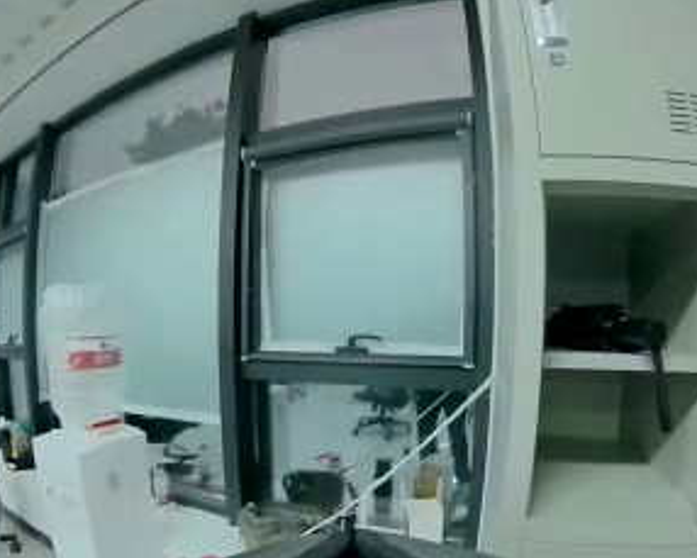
- Range to point (266,132)?
1) 337.1 centimeters 2) 144.7 centimeters 3) 220.9 centimeters
- 2
- I need the actual distance from point (469,464) to point (539,169), not the on-screen one.
1) 54.8 centimeters 2) 28.0 centimeters 3) 107.2 centimeters 4) 209.6 centimeters
- 3
- Less than 100 centimeters from the camera: is that where point (269,481) is?
1) No 2) Yes
- 1
- Let me know the depth of point (339,88).
1) 142.6 centimeters 2) 257.9 centimeters
- 1
